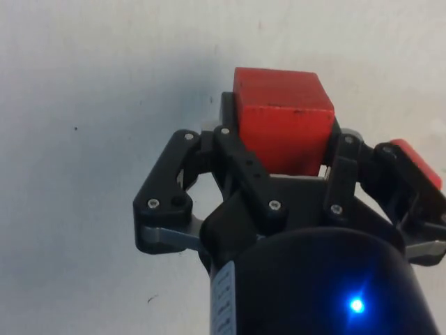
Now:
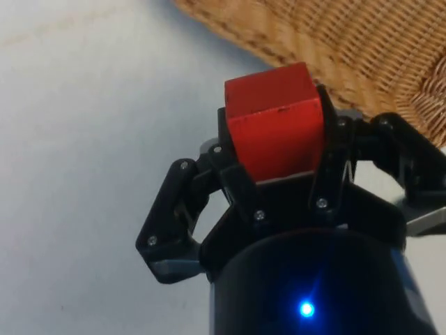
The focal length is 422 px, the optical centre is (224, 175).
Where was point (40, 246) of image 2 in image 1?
[90, 25]
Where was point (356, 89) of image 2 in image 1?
out of view
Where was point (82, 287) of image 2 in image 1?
[116, 111]
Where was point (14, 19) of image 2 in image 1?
out of view
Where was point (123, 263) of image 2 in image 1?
[183, 98]
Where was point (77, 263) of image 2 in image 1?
[126, 73]
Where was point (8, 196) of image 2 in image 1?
out of view
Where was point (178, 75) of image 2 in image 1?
out of view
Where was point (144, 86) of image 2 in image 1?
out of view
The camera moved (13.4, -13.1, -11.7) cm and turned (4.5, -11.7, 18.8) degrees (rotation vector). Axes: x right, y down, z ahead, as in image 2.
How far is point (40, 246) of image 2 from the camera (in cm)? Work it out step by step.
In image 1: (90, 25)
Lens distortion: small
Corrected for the turn = (90, 25) rotated by (-4.5, 11.7, -18.8) degrees = (148, 101)
Parallax in y = 101 − 246 = -145 px
Pixels from centre = 101 − 175 = -74 px
Depth = (focal length × move down − pixels from centre × move ahead) ÷ parallax = (422 × (-13.1) − (-74) × (-11.7)) ÷ (-145) = (-5528.2 − 865.8) ÷ (-145) = -6394 ÷ (-145) = 44.1 cm
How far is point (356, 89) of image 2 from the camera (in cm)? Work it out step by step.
In image 1: out of view, so can't triangulate
Estimated depth ≈ 37.7 cm
